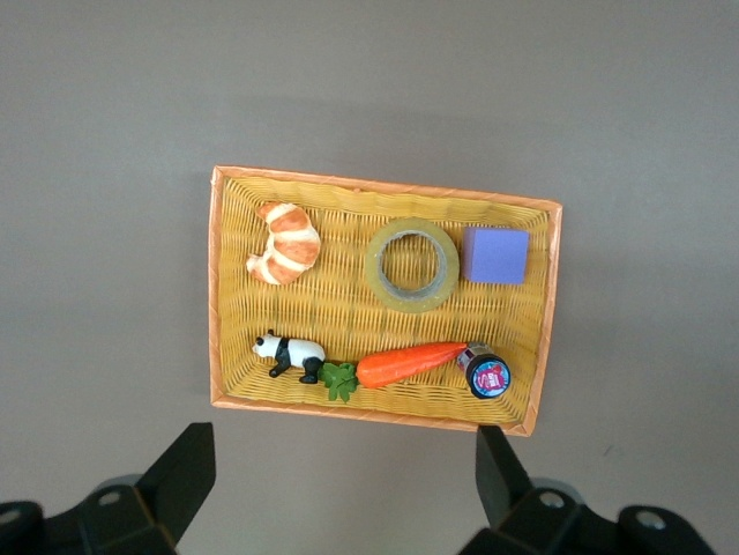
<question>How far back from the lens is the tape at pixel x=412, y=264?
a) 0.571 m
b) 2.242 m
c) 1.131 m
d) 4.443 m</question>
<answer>a</answer>
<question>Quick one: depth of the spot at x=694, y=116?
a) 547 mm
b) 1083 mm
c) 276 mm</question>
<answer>a</answer>
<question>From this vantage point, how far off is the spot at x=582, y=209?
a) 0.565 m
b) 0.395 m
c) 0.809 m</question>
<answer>a</answer>
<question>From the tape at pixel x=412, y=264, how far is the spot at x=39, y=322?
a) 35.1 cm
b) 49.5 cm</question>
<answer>b</answer>
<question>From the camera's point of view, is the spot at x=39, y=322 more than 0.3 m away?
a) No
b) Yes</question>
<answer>b</answer>
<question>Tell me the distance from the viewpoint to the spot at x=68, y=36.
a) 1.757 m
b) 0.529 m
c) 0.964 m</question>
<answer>b</answer>
